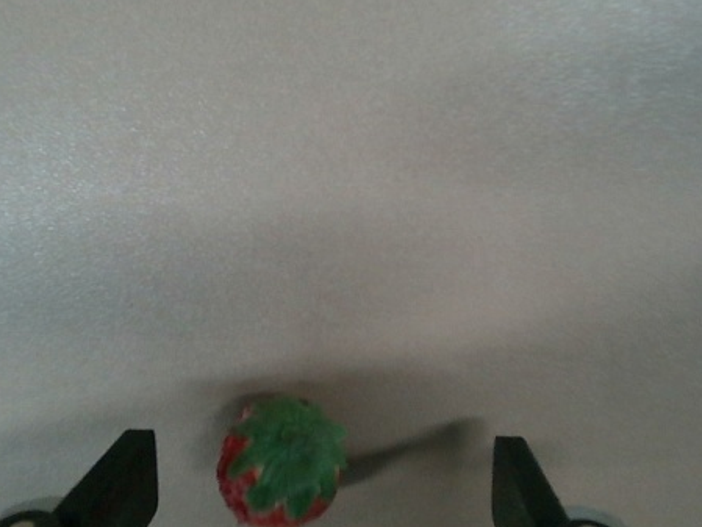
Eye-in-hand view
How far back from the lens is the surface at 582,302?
15.2 centimeters

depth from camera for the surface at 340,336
15.9 centimeters

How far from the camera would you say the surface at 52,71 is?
15.3 centimeters

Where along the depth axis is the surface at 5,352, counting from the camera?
16.9 centimeters

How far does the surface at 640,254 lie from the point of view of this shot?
14.9 centimeters

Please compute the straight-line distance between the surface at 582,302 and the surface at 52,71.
14.7 centimeters

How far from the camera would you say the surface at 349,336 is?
15.9 centimeters

